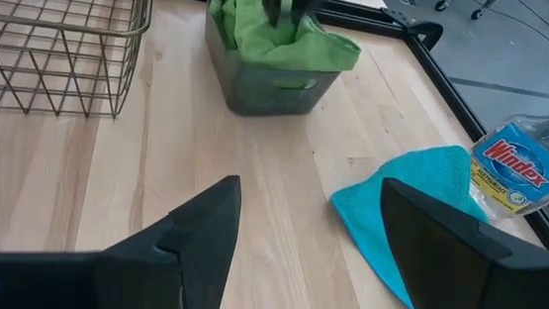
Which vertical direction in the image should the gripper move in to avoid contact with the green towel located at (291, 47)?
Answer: Down
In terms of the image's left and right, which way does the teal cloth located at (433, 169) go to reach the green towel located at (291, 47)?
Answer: Left
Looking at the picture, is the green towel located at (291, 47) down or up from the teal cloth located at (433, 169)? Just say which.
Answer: Up
